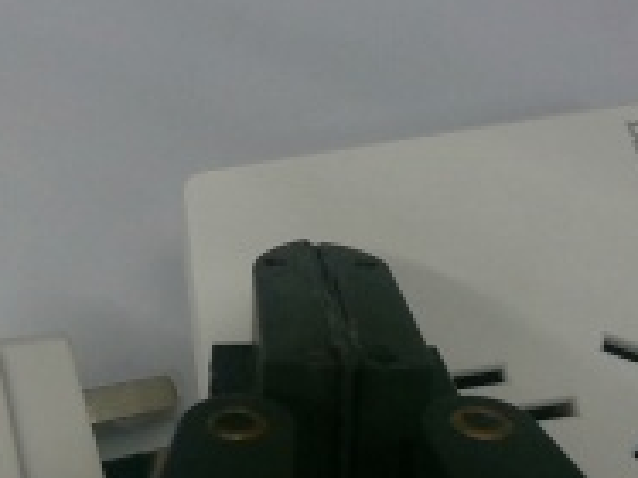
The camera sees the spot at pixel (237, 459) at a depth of 2.5 inches.
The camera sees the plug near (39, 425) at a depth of 4.0 inches.
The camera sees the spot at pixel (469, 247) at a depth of 4.8 inches.
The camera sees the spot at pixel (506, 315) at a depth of 4.6 inches.
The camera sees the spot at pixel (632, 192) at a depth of 4.9 inches.
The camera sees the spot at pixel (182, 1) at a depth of 6.6 inches.
